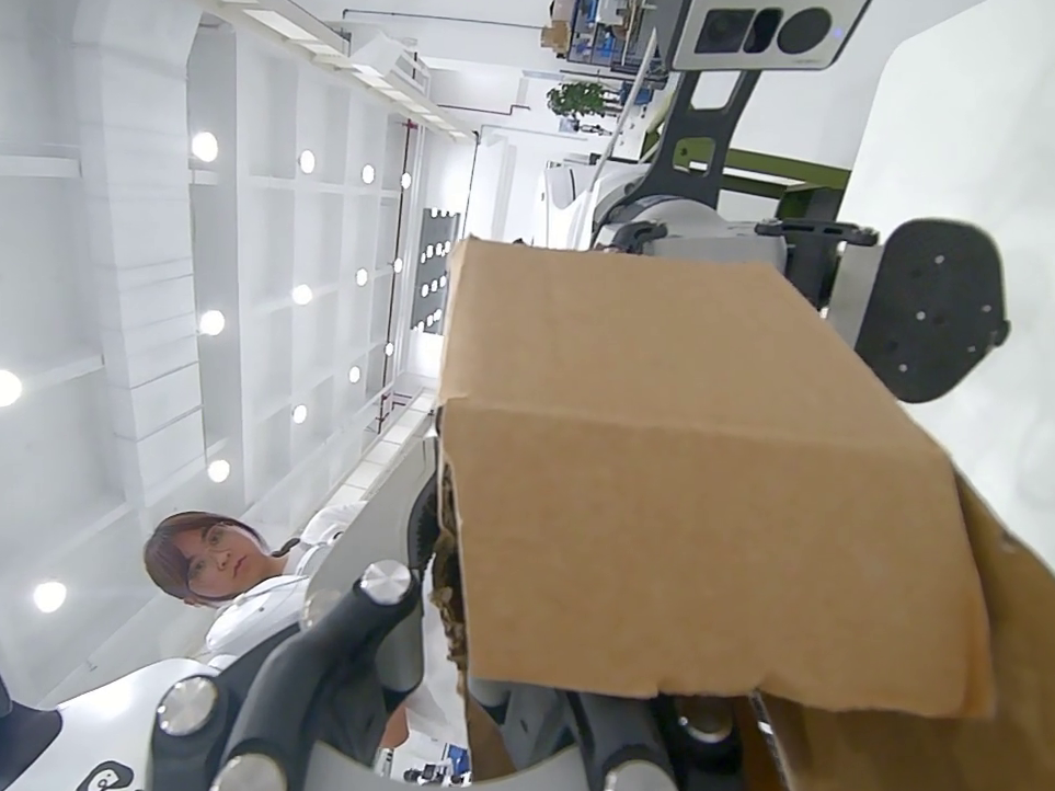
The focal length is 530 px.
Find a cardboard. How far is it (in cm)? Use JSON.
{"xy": [696, 500], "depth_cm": 6.9}
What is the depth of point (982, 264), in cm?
14.1
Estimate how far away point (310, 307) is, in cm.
595.4
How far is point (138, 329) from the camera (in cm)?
409.8
